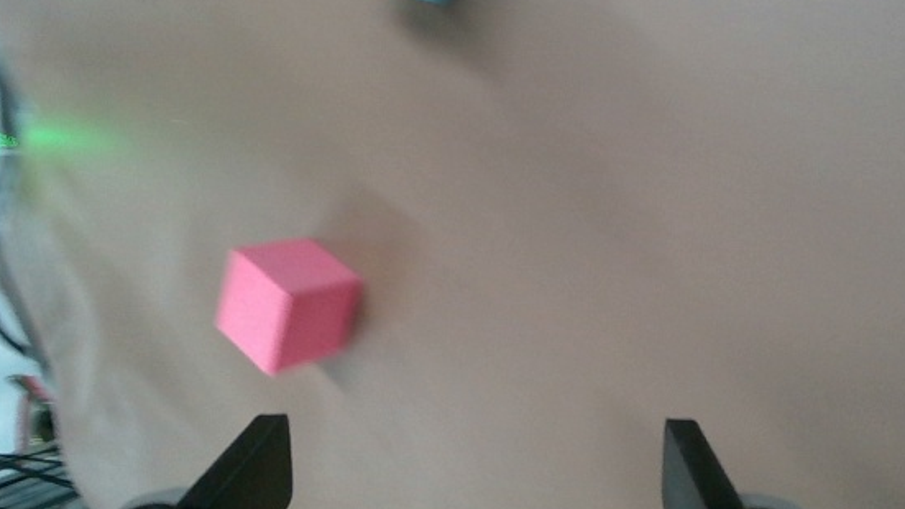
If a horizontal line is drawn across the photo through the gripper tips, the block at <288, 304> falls above it.
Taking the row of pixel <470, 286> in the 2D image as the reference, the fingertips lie below it.
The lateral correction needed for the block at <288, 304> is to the left.
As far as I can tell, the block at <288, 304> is 37.8 cm from the camera.
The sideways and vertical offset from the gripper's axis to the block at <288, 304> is 12.8 cm to the left and 2.7 cm down.
